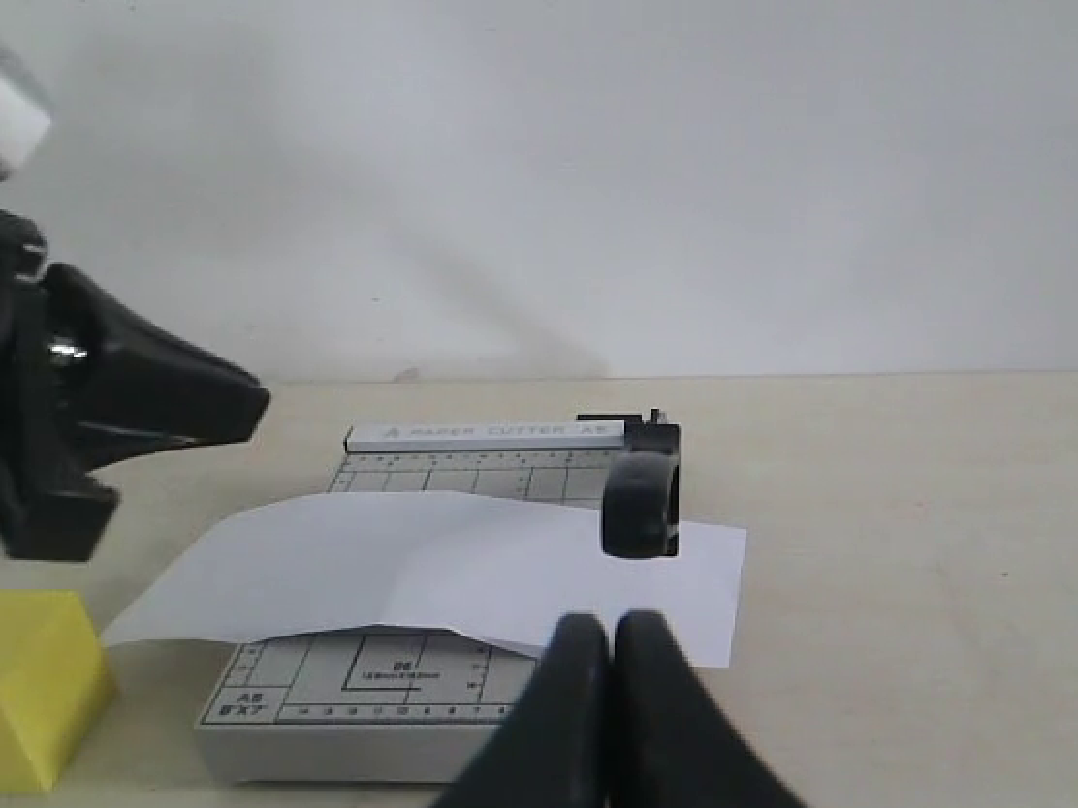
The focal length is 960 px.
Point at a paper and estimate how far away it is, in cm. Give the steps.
Location: (489, 570)
Edges: (174, 564), (740, 586)
Apparent size = √((740 − 174)² + (586 − 564)²) = 566 px
Physical size ≈ 28.0 cm
Depth = focal length × physical size / apparent size = 960 × 28.0 / 566 = 47.5 cm
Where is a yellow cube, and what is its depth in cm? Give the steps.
Location: (53, 667)
Edges: (57, 591), (57, 779)
Apparent size = 779 − 591 = 188 px
Physical size ≈ 8.1 cm
Depth = focal length × physical size / apparent size = 960 × 8.1 / 188 = 41.4 cm
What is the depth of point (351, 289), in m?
0.695
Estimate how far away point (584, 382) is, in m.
0.709
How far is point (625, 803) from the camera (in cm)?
9.2
